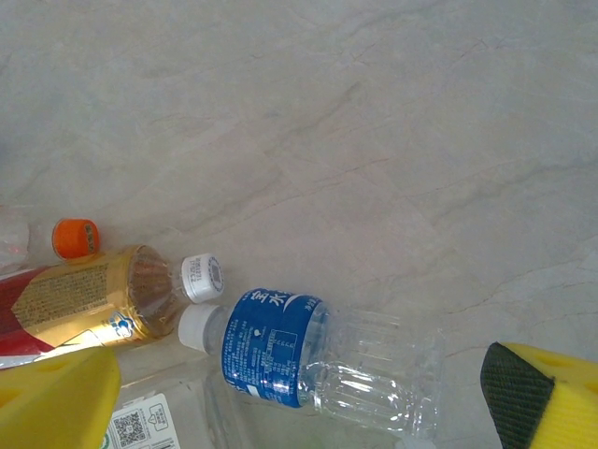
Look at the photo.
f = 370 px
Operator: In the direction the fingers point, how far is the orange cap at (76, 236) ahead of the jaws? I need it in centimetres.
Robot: About 17.1 cm.
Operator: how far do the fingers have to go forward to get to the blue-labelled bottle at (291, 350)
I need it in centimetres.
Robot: About 7.7 cm.
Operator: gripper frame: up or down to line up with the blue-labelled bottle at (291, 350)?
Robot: Down.
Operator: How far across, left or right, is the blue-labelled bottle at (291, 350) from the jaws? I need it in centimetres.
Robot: 0.3 cm left.
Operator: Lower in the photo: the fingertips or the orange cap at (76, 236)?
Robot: The fingertips.
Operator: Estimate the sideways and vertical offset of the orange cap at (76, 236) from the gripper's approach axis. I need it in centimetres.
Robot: 16.5 cm left / 5.4 cm down.
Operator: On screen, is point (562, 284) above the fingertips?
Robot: Yes.
